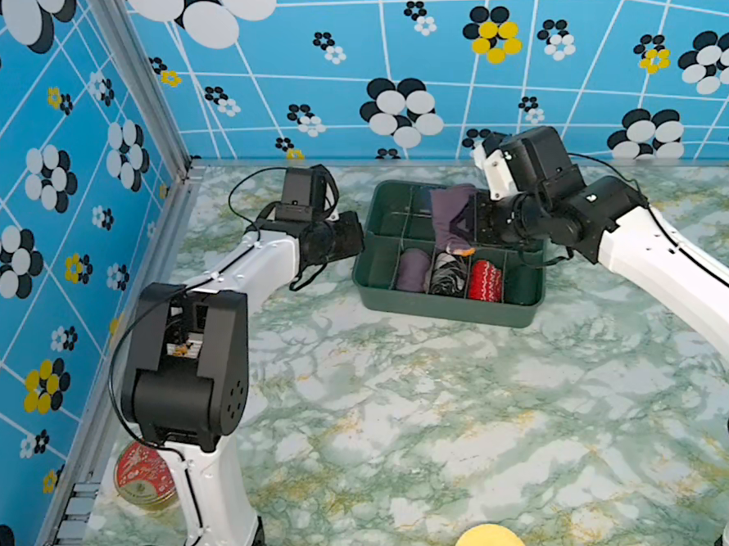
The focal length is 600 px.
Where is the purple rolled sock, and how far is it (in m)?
(414, 265), 0.996 m
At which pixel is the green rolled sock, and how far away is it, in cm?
(523, 283), 97.9 cm
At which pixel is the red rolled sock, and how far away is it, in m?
(485, 280), 0.981 m
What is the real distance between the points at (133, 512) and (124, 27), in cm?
74.5
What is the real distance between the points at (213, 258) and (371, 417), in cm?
41.9
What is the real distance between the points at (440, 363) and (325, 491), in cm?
24.9
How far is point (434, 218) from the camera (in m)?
0.841
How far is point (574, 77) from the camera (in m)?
1.112
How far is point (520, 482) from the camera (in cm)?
84.0
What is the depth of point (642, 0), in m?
0.996
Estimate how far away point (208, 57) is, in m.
1.074
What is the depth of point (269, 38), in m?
1.048
